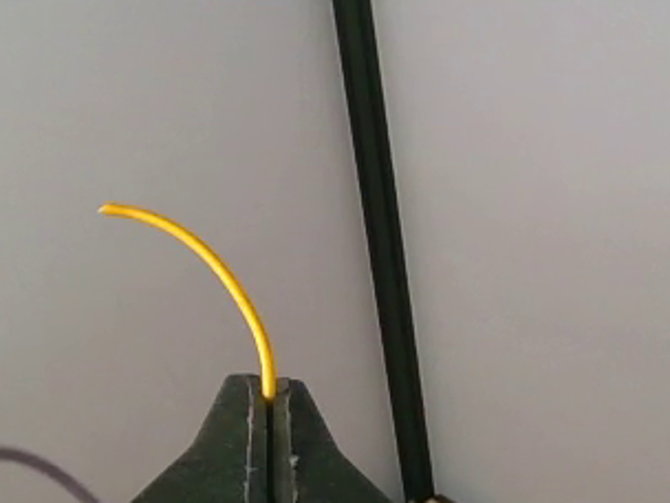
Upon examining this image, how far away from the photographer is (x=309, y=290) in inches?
37.75

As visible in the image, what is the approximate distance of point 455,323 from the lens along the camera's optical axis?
0.957 meters

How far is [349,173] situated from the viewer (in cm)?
95.6

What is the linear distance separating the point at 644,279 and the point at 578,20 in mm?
219

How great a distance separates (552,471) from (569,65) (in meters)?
0.429

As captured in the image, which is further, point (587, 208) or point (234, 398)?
point (587, 208)

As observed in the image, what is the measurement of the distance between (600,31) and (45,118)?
18.25 inches

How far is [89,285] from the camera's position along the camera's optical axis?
2.620ft

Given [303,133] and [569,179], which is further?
[303,133]

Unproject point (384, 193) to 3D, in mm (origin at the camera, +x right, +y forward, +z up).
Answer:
(53, 960, 63)

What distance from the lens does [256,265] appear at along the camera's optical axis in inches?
35.75

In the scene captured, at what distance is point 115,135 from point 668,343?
1.697ft

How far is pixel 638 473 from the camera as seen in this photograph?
0.818m

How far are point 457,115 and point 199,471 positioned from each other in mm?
776

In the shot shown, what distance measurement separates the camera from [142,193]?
0.813m

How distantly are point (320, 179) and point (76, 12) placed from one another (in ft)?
1.017

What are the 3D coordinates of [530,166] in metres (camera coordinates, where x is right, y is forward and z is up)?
(0.175, 0.794, 0.076)

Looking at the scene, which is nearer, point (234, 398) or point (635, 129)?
point (234, 398)

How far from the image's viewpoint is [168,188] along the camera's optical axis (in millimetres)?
828

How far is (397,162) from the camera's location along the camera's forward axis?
941 millimetres

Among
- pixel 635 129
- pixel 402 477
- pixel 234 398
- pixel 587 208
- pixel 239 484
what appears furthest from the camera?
pixel 402 477

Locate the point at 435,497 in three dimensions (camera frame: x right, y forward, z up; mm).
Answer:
(128, 1103, -316)

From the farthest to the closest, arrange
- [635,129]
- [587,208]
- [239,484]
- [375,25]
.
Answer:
[375,25] > [587,208] > [635,129] > [239,484]
